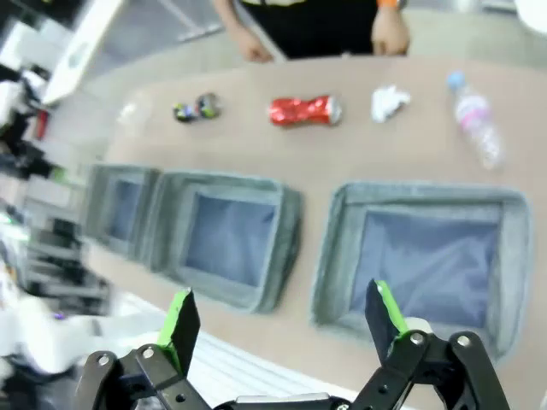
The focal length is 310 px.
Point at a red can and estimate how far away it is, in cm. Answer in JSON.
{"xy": [321, 110], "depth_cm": 50.8}
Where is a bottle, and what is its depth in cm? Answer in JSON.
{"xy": [472, 107], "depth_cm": 37.8}
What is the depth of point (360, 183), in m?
0.42
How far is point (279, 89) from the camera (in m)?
0.62
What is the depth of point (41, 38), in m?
3.44
